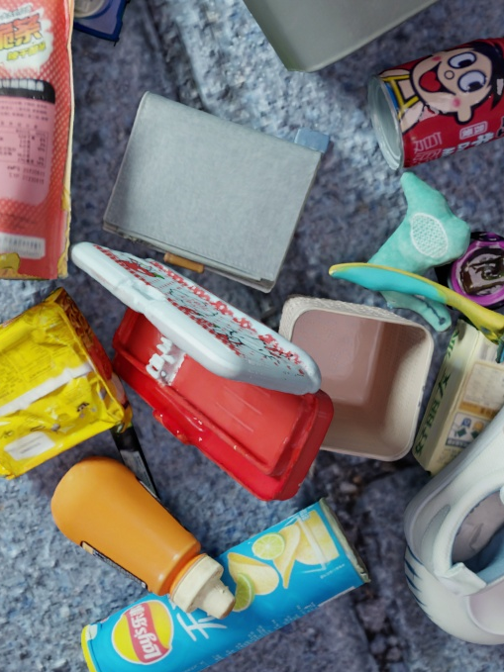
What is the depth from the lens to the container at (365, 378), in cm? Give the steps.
Edges: (355, 304), (355, 456)
Actual span parallel to the image plane ≈ 10.4 cm
Apparent span = 456 - 304 = 152 px
Focal length ≈ 910 px
Depth = focal length × actual span / apparent span = 910 × 10.4 / 152 = 62.3 cm
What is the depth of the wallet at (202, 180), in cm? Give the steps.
Edges: (120, 162), (299, 218)
Actual span parallel to the image plane ≈ 13.0 cm
Apparent span = √((299 - 120)² + (218 - 162)²) = 188 px
Depth = focal length × actual span / apparent span = 910 × 13.0 / 188 = 62.9 cm
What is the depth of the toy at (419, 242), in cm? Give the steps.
Edges: (438, 191), (393, 308)
Actual span parallel to the image plane ≈ 8.6 cm
Apparent span = √((438 - 393)² + (308 - 191)²) = 125 px
Depth = focal length × actual span / apparent span = 910 × 8.6 / 125 = 62.6 cm
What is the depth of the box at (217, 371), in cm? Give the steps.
Edges: (70, 254), (323, 440)
Actual span parallel to the image plane ≈ 19.6 cm
Apparent span = √((323 - 70)² + (440 - 254)²) = 314 px
Depth = focal length × actual span / apparent span = 910 × 19.6 / 314 = 56.8 cm
